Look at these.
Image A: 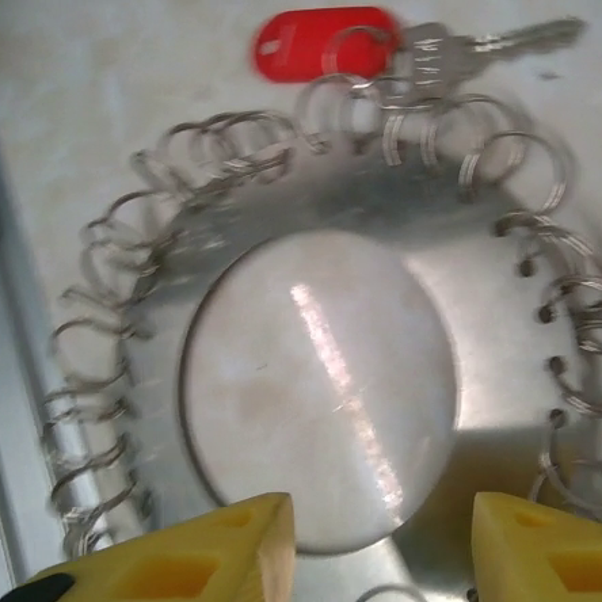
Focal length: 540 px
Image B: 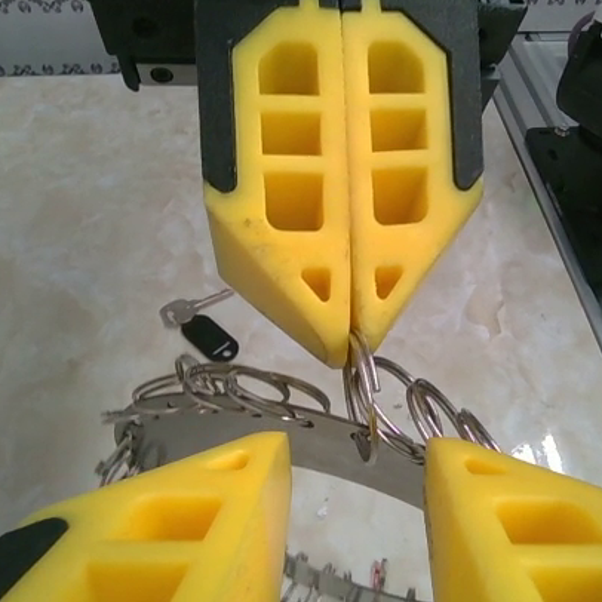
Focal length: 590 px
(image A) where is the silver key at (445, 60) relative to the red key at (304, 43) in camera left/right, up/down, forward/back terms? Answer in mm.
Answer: Right by 39 millimeters, down by 10 millimeters and back by 10 millimeters.
